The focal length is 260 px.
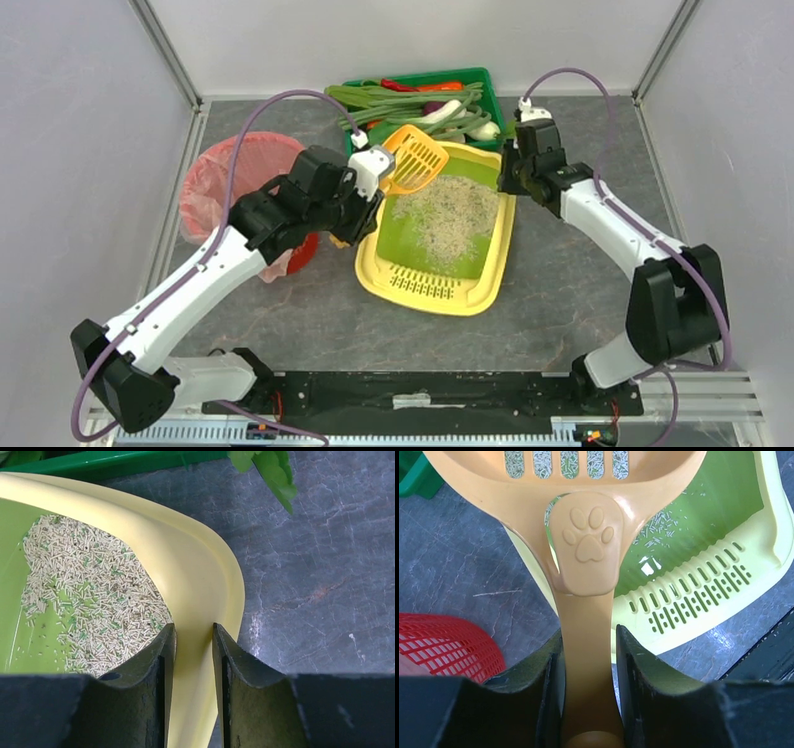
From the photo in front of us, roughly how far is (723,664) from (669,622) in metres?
0.158

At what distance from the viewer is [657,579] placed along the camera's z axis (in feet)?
0.919

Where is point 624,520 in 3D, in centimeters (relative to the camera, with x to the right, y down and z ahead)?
(0.9, -2.7, 8.7)

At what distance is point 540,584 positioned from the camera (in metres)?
0.255

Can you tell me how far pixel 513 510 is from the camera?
84mm

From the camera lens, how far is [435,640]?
23.4cm

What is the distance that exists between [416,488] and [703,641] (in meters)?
0.422

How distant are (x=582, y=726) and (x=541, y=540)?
77mm

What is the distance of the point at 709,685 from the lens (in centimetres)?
4.0

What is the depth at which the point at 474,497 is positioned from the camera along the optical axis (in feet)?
0.268

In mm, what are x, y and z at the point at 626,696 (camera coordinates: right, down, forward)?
(13, 42, 110)

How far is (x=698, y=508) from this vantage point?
13.82 inches

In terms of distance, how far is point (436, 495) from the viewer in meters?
0.352

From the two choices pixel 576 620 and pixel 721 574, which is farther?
pixel 721 574

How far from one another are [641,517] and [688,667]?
32.9 centimetres

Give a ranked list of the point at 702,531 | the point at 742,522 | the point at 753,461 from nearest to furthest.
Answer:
1. the point at 753,461
2. the point at 742,522
3. the point at 702,531

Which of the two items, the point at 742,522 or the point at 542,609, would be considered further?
the point at 542,609

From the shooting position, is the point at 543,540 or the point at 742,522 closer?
the point at 543,540

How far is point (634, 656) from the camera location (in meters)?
0.099

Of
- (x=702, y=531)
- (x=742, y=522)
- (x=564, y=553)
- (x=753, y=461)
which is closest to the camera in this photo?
(x=564, y=553)

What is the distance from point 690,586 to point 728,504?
0.130 meters

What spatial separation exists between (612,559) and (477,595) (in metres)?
0.322

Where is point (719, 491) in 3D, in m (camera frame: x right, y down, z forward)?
(0.159, -0.139, 0.328)
